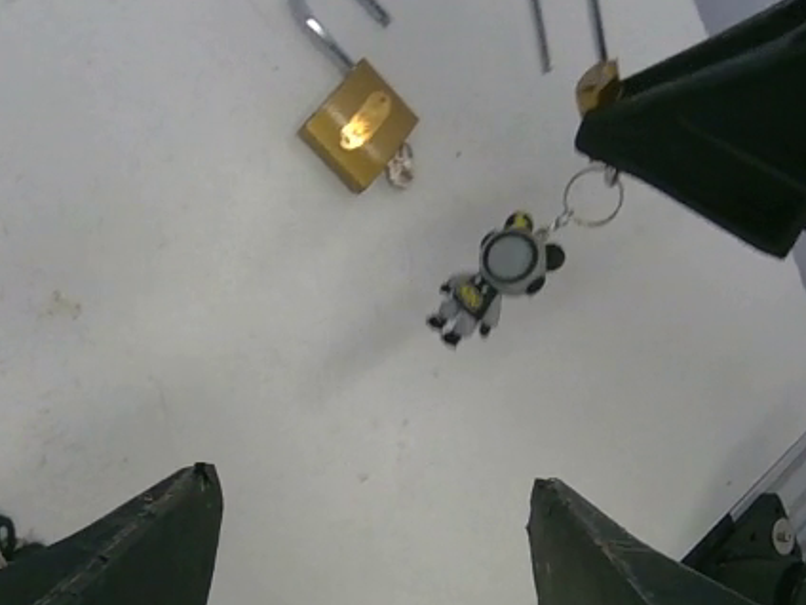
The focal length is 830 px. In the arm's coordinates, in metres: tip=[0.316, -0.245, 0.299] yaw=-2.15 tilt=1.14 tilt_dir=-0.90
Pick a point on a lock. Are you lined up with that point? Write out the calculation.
Lock: at (354, 130)
Spot straight below the gripper: (57, 508)
Offset right in the picture ≈ 0.144 m
Offset up in the picture ≈ 0.218 m
Picture right, in the arm's axes = (cos(yaw), sin(yaw)) = (cos(-2.15), sin(-2.15)) = (-0.547, -0.837)
Picture up, in the arm's axes = (-sin(yaw), cos(yaw)) = (0.837, -0.547)
Move = offset right × picture right + offset up × picture up = 0.144 × (-0.547, -0.837) + 0.218 × (0.837, -0.547) = (0.104, -0.240) m
Goal = tip + move = (0.316, -0.245) + (0.104, -0.240) = (0.420, -0.485) m
Distance to move = √(0.104² + (-0.240)²) = 0.262 m
Lined up (within 0.02 m)? 0.262 ≥ 0.02, so no
